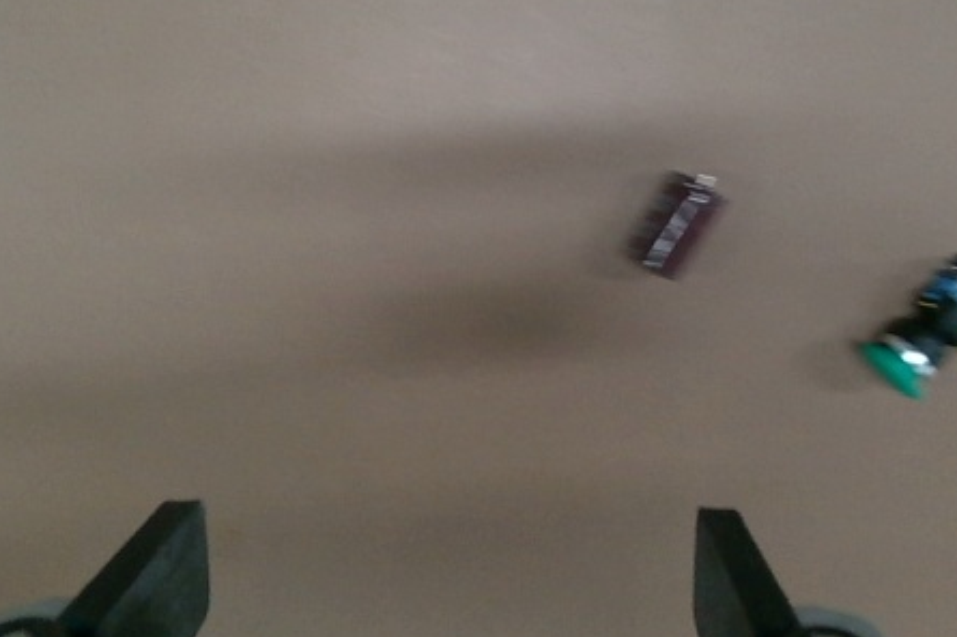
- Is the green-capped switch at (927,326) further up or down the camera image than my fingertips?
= up
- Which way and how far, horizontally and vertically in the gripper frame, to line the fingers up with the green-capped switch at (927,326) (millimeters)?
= 232 to the right, then 27 down
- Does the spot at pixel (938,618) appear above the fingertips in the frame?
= no
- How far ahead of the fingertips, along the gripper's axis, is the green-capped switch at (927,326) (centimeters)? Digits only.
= 27
